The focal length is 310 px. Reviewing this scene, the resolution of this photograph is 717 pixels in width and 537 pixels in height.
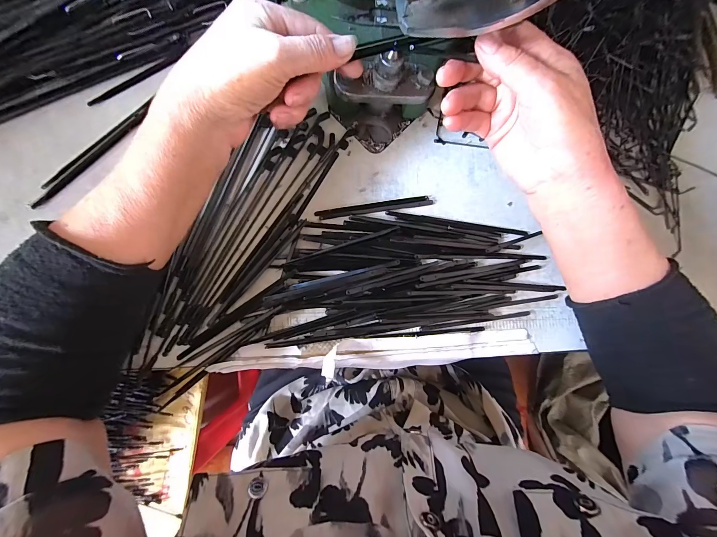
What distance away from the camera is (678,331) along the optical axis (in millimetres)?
221

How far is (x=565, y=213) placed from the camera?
22.5 centimetres

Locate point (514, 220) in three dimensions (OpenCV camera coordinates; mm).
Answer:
(141, -43, 283)

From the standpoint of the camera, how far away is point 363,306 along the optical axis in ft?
0.839

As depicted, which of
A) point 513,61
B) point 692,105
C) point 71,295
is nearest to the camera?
point 71,295

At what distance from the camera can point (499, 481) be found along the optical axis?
0.213m

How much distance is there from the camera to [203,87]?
17.1 centimetres

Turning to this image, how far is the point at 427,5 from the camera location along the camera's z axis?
0.190 m

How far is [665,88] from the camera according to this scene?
29.3 centimetres

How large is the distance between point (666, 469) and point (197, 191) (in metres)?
0.359

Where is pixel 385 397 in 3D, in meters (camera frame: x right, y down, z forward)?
(0.030, 0.139, 0.338)

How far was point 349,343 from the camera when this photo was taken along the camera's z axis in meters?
0.251

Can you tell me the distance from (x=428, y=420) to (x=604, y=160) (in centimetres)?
25.6

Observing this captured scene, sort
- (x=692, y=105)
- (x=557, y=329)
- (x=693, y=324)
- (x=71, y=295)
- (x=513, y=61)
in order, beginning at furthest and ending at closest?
1. (x=692, y=105)
2. (x=557, y=329)
3. (x=693, y=324)
4. (x=513, y=61)
5. (x=71, y=295)

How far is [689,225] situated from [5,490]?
0.523 meters

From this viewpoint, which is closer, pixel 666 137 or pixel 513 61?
pixel 513 61

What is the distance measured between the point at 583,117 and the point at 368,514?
27.2 cm

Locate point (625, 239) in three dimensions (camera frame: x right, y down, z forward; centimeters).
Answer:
(18.3, -2.0, 21.4)

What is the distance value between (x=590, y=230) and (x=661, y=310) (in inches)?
3.03

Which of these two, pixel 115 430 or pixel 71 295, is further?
pixel 115 430

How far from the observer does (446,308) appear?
0.266m

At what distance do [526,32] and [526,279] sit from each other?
0.616 feet

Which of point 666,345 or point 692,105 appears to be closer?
point 666,345
